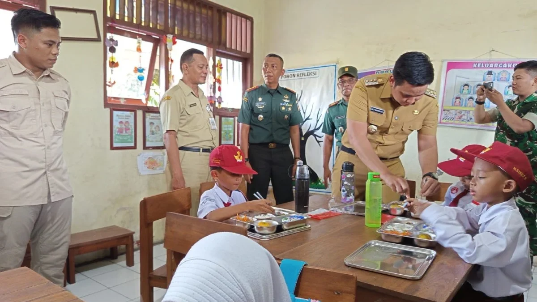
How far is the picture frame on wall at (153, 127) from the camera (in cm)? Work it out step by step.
Edges: (153, 111), (153, 149)
True size ~ 32.7 cm
Size in pixels = 149 - 111 = 38 px
Focal length ~ 360 px
Distance = focal length * true size / size in pixels = 360 * 32.7 / 38 = 309.8 cm
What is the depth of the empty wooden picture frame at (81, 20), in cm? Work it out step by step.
Edges: (50, 12), (96, 14)
True size ~ 33.5 cm
Size in pixels = sqrt((96 - 50)**2 + (14 - 12)**2) = 46 px
Distance = focal length * true size / size in pixels = 360 * 33.5 / 46 = 262.2 cm
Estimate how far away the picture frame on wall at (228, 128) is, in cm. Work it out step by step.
Edges: (228, 116), (227, 144)
True size ~ 29.4 cm
Size in pixels = sqrt((228 - 227)**2 + (144 - 116)**2) = 28 px
Distance = focal length * true size / size in pixels = 360 * 29.4 / 28 = 378.0 cm
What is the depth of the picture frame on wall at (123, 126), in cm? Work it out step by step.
Edges: (123, 109), (123, 149)
True size ~ 32.4 cm
Size in pixels = 149 - 109 = 40 px
Distance = focal length * true size / size in pixels = 360 * 32.4 / 40 = 291.6 cm
